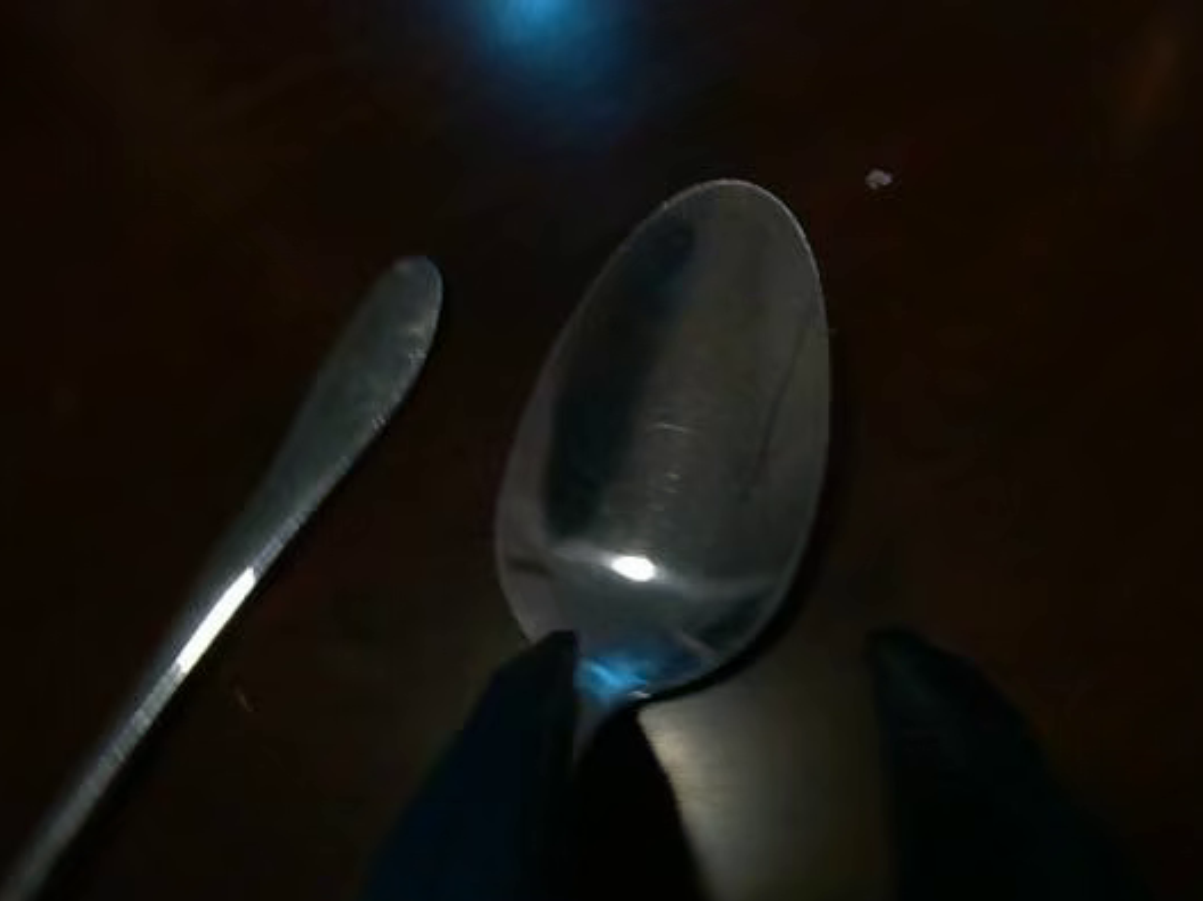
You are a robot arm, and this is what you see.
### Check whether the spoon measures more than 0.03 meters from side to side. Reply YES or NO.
YES

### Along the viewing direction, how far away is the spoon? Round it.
approx. 0.12 meters

